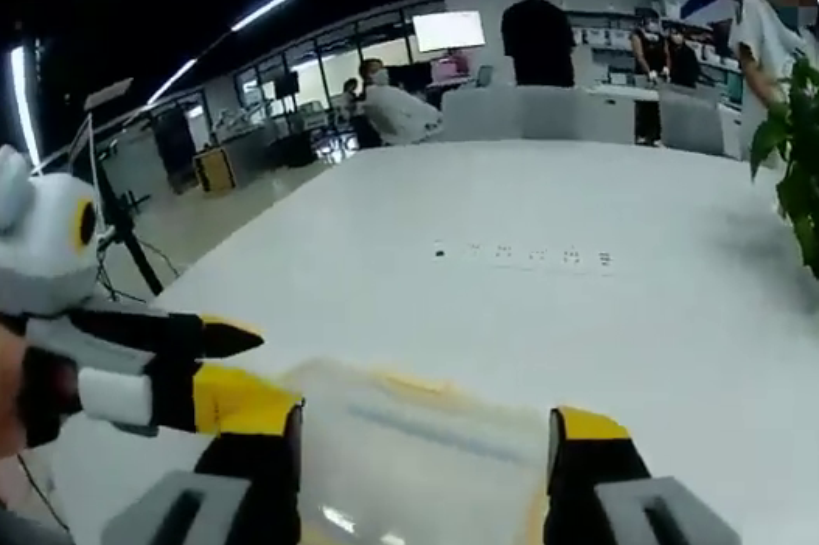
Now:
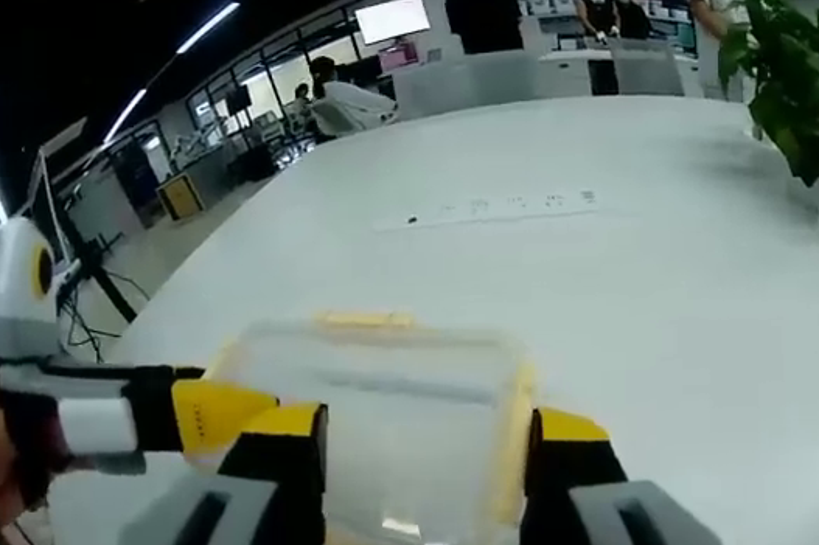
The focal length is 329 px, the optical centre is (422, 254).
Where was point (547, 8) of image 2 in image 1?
[602, 39]
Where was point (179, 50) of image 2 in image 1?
[233, 27]
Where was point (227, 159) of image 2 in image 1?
[267, 140]
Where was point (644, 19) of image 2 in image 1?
[695, 63]
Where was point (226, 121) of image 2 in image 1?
[271, 103]
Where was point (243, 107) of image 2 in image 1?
[290, 93]
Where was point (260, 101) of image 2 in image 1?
[308, 89]
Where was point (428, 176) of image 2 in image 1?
[461, 208]
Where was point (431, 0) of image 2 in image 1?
[488, 17]
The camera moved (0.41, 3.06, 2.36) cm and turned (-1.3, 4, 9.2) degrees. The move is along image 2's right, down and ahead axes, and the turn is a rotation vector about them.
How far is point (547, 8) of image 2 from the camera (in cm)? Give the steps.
In image 1: (602, 39)
Lens distortion: too large to triangulate
Depth by eye: about 310.1 cm
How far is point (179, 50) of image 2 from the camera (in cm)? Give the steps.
In image 1: (233, 27)
Lens distortion: too large to triangulate
Depth by eye: about 289.1 cm
